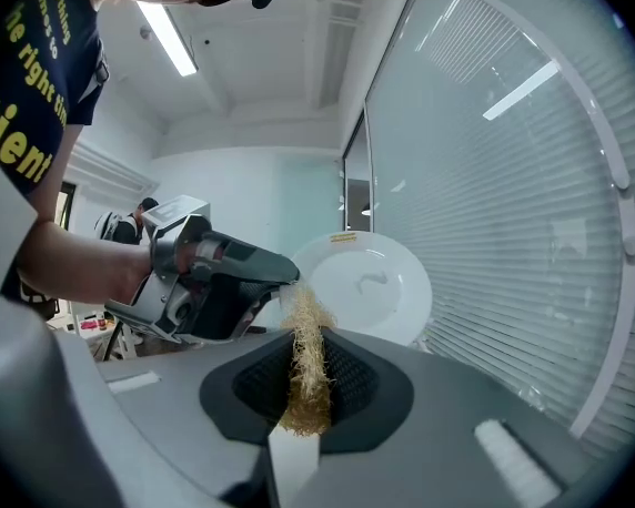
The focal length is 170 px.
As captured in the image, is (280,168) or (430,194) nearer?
(430,194)

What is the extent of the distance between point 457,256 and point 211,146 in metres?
3.052

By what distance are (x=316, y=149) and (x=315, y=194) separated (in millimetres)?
682

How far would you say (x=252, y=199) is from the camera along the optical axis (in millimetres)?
1956

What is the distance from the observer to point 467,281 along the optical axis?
397mm

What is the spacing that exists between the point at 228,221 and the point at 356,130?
6.072 ft

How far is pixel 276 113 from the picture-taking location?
207.7 centimetres

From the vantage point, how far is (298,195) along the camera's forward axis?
1994 millimetres

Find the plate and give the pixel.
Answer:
[369, 287]

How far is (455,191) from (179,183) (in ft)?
9.696

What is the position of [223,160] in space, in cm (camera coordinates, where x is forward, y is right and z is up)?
(192.7, -130.5, 129.3)

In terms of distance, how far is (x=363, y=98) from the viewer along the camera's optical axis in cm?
107.5

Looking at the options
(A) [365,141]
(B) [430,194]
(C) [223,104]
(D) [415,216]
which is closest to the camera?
(B) [430,194]

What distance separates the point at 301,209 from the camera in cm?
200.1

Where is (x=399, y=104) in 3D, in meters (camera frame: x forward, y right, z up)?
(0.665, 0.456, 0.813)

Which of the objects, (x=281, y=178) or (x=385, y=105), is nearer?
(x=385, y=105)

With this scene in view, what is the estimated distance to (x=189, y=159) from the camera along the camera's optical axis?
6.174 ft

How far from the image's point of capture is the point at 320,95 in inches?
75.22
